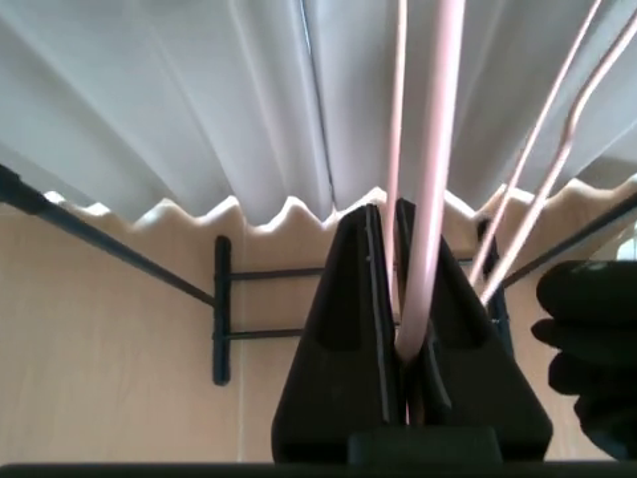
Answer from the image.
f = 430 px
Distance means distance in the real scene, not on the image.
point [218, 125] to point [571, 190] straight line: 97.9 centimeters.
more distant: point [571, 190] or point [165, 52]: Point [571, 190].
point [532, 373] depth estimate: 106.1 centimeters.
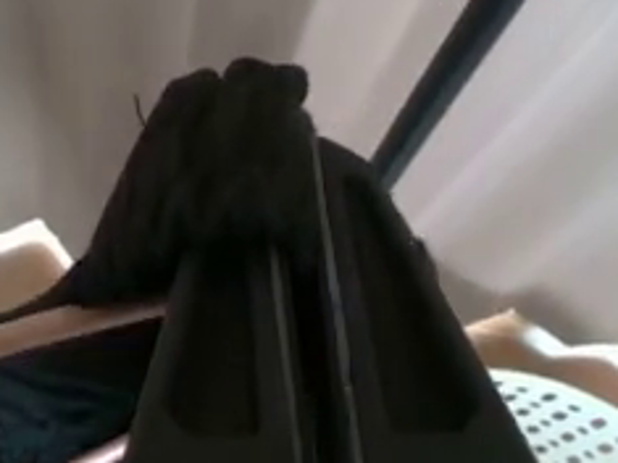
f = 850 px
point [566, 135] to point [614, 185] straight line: 13.3 centimeters.
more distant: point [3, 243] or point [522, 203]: Point [3, 243].
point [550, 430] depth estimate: 112.1 centimeters.
